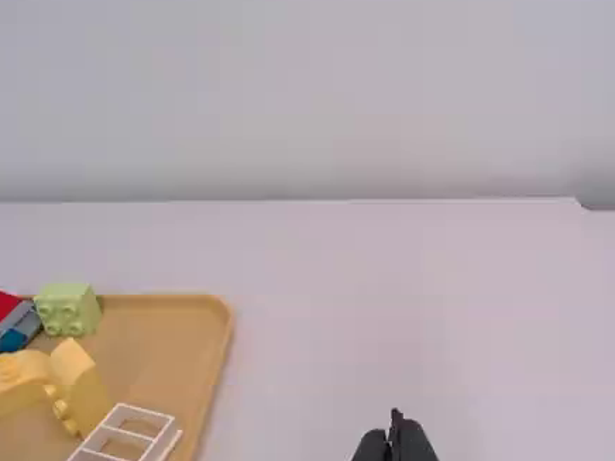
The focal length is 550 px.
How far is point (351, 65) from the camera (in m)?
0.525
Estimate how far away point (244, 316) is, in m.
0.409
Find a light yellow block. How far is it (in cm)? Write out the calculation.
Location: (75, 389)
Edges: (56, 349), (93, 428)
Span in the image = √((93 - 56)² + (428 - 349)²) = 87 px
Real span ≈ 5.0 cm
Distance from the camera = focal length · real span / span in the image = 550 · 5.0 / 87 = 31.6 cm
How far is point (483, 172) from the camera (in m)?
0.590
